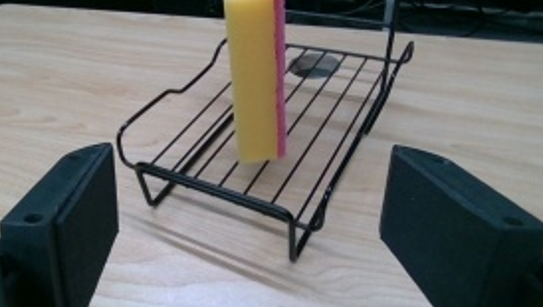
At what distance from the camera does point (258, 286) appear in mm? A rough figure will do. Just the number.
247
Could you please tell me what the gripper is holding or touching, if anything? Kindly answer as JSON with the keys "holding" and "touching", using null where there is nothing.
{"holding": null, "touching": null}
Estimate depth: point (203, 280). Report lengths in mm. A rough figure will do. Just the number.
251
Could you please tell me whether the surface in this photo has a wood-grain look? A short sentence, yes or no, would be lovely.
Yes, the surface has a pale wood-grain look.
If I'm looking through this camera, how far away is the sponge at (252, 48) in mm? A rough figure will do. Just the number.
223
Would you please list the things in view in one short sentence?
In view are a yellow and pink sponge, a black wire rack, a pale wooden table, two dark gripper fingers and some dark items in the background.
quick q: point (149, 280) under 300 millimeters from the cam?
Yes
